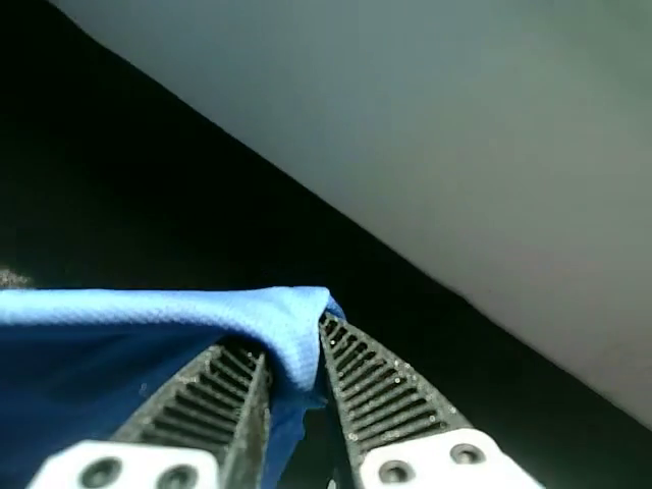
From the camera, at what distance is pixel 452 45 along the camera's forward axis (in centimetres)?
27.5

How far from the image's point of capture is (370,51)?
0.302 metres

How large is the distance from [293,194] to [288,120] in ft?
0.199

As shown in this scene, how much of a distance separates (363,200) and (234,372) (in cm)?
30.8

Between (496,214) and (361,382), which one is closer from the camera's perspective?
(361,382)

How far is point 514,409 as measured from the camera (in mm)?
375

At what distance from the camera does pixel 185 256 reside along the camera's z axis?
1.072 feet

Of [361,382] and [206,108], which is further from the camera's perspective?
[206,108]

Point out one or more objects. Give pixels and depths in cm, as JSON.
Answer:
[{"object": "pale grey wall", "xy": [458, 122], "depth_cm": 30.9}]

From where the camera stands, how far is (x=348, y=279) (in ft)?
1.223

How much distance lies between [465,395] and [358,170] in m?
0.196

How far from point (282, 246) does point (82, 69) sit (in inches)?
8.32

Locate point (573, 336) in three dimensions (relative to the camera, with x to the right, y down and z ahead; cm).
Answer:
(21.7, 8.5, 40.1)

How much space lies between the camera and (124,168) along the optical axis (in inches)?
13.42

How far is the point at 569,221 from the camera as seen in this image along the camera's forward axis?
0.325 metres

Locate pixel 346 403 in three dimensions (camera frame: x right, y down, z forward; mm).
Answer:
(5, 34, 94)

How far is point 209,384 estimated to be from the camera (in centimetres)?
9.7
